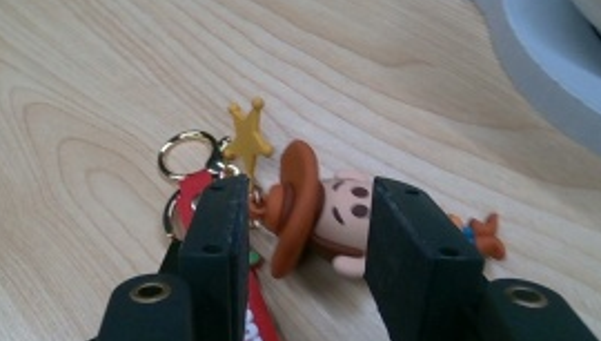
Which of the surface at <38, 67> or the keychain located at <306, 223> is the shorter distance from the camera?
keychain located at <306, 223>
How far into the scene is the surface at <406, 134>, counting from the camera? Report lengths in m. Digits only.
0.182
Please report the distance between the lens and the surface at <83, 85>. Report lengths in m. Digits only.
0.204
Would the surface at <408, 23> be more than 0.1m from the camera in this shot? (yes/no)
yes
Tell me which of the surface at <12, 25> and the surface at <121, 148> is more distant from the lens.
surface at <12, 25>
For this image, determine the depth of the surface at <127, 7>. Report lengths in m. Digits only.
0.236
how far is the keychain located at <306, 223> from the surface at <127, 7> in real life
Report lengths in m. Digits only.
0.167
